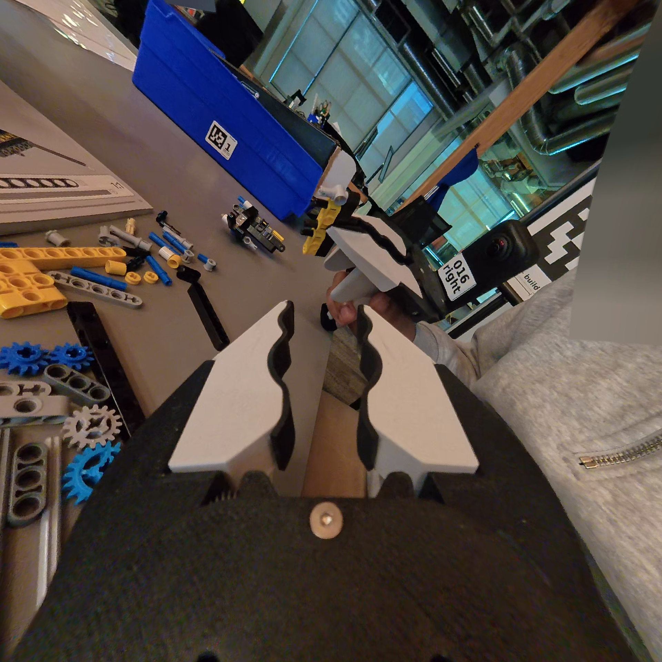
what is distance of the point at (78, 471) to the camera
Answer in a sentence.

It's about 9.4 centimeters away.

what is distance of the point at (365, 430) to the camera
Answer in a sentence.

It's about 7.3 centimeters away.

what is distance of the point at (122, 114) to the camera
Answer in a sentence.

It's about 30.4 centimeters away.

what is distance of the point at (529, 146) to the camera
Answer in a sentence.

It's about 329.5 centimeters away.

